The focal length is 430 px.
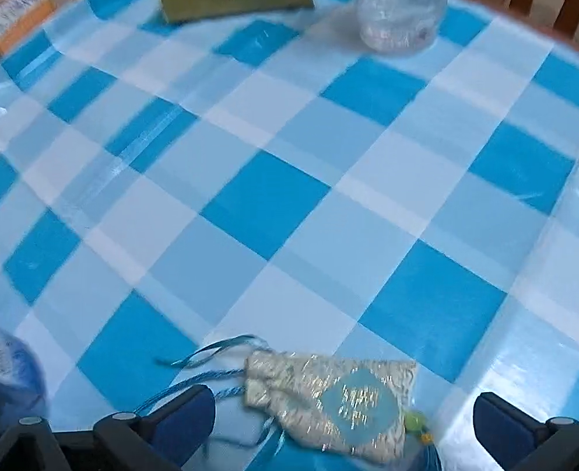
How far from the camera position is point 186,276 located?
23.3 centimetres

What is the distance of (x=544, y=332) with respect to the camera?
0.19 metres

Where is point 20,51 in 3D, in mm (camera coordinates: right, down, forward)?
(-282, -197, 357)

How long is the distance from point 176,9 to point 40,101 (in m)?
0.15

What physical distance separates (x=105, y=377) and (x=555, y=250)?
25.7 centimetres

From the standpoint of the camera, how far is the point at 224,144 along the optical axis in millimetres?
276

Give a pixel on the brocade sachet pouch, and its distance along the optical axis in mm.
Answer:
[337,401], 168 mm

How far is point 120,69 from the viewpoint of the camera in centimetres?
34.2

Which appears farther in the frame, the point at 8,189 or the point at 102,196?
the point at 8,189

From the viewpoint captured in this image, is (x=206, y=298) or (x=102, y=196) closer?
(x=206, y=298)

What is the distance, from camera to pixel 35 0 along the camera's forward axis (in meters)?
0.34

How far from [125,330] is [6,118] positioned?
0.28 metres

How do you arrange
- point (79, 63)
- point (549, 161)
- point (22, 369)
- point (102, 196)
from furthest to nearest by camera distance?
point (79, 63) > point (102, 196) > point (549, 161) > point (22, 369)

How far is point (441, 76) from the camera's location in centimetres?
28.3

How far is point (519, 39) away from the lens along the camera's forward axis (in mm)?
300

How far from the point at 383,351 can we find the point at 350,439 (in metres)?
0.05

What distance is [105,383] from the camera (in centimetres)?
21.0

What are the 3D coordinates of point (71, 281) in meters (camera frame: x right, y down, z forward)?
(-0.136, 0.024, 0.245)
